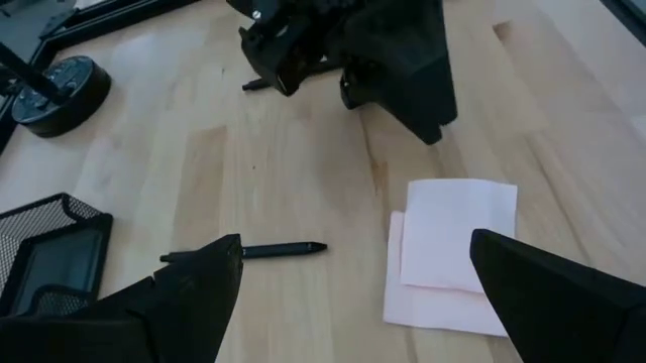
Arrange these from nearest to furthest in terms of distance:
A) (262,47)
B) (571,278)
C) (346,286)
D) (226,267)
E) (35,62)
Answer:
(571,278) < (226,267) < (262,47) < (346,286) < (35,62)

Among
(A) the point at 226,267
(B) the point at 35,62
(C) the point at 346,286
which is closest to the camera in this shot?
(A) the point at 226,267

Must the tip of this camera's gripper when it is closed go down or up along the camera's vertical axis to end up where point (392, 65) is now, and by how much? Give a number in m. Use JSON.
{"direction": "up", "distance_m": 0.087}

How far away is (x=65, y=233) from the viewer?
0.33m

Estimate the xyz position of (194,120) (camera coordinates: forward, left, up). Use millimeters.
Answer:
(368, 148, 73)

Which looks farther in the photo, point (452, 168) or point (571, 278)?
point (452, 168)

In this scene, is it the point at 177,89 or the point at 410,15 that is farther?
the point at 177,89

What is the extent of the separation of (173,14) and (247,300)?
47.9 cm

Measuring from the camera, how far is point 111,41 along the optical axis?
0.52 meters

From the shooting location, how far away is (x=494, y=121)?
0.863 feet

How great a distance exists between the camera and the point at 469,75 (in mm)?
293

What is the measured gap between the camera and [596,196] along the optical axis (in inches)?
8.46

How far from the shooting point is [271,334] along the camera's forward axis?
0.23m

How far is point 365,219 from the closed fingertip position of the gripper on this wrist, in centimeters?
14.4

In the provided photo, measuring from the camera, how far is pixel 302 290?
0.24 m

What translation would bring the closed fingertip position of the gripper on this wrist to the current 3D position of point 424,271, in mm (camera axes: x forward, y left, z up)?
(111, -57, -40)

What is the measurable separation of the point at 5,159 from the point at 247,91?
0.36 metres

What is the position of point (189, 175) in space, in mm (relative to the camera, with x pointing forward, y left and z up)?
(326, 137, 9)

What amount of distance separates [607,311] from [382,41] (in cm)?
16.3

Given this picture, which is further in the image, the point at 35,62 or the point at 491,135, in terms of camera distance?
the point at 35,62

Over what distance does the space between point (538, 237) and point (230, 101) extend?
1.041ft

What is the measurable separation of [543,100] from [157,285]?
0.30m

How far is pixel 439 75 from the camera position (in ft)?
0.60

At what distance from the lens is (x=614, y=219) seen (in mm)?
205

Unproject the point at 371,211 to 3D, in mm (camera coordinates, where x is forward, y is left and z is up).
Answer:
(254, -36, -20)

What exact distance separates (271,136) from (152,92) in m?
0.21

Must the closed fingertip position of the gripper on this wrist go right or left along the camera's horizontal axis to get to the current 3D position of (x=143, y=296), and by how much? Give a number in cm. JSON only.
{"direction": "left", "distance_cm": 4.6}
